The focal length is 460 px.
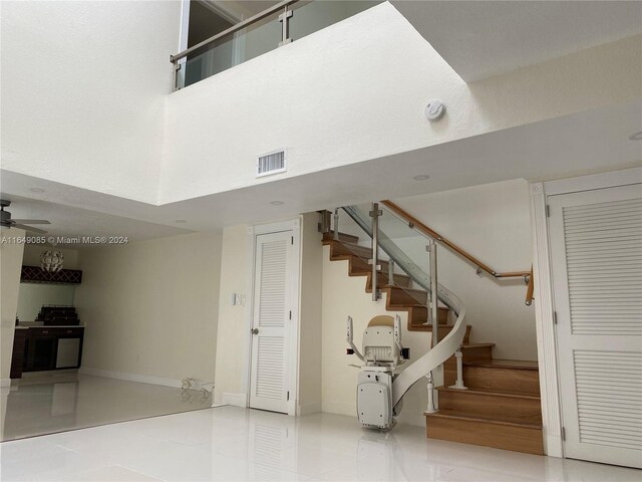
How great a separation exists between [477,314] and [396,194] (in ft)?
7.46

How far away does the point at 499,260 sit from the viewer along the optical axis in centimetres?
604

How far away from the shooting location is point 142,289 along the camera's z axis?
9109mm

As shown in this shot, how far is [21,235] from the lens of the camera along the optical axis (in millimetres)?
7895

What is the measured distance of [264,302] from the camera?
20.3 ft

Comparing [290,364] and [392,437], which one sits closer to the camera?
[392,437]

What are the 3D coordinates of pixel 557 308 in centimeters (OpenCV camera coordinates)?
(208, 59, 407)

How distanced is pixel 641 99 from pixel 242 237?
195 inches

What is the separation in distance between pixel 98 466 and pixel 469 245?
495 centimetres

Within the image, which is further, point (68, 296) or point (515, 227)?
point (68, 296)

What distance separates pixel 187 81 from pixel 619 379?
531 cm

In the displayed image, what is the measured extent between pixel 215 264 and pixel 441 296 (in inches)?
160

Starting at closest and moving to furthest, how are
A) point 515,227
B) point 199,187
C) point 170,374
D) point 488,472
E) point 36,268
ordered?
point 488,472 < point 199,187 < point 515,227 < point 170,374 < point 36,268

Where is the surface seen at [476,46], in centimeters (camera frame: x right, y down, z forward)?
(94, -117, 280)

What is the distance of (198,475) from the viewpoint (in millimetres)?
3340

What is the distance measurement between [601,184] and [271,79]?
125 inches

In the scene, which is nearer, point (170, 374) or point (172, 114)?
point (172, 114)

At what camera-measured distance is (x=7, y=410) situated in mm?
5699

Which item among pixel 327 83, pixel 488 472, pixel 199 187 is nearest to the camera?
pixel 488 472

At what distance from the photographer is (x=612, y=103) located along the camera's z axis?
2.77 metres

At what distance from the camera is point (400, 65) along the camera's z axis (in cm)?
370

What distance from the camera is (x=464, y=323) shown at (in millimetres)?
4750

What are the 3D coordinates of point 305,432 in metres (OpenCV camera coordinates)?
(-0.16, 1.95, 4.73)
